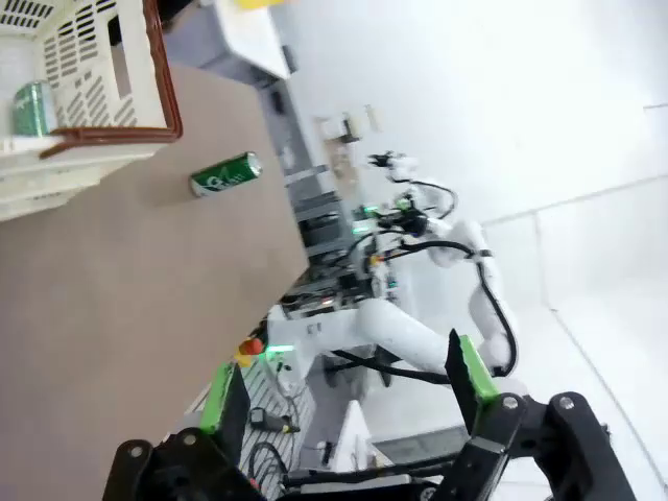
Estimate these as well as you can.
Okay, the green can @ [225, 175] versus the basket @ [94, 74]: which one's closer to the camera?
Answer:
basket
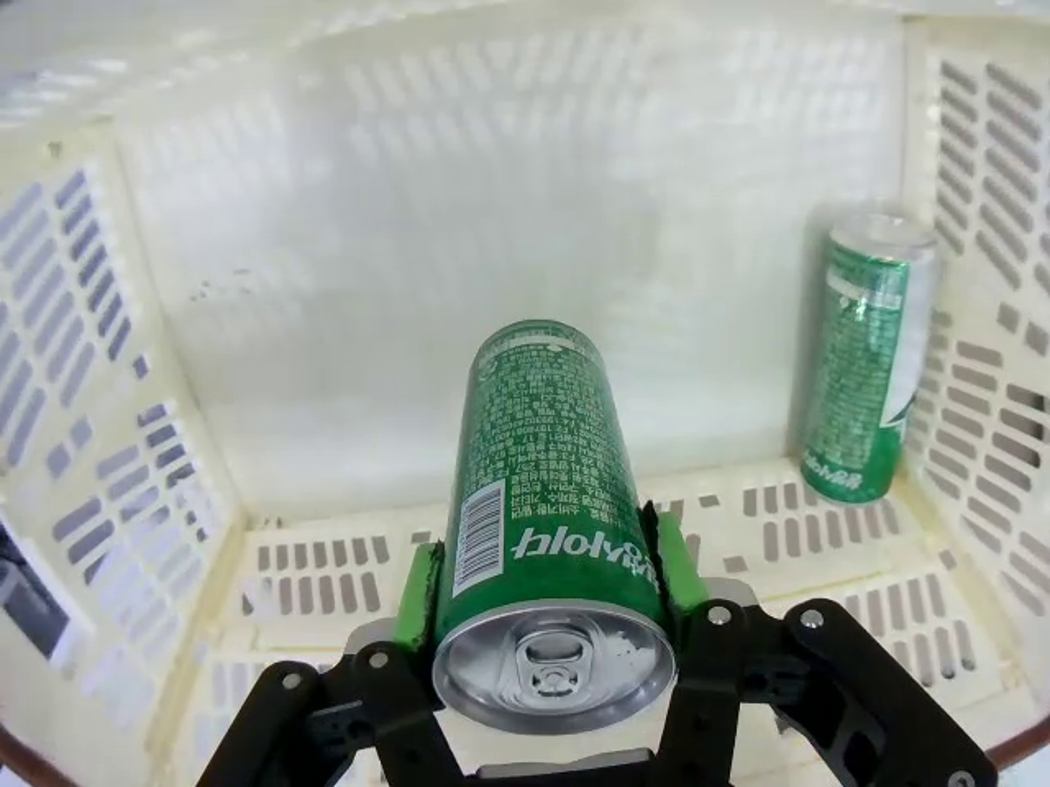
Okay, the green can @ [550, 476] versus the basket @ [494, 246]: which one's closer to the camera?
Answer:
green can
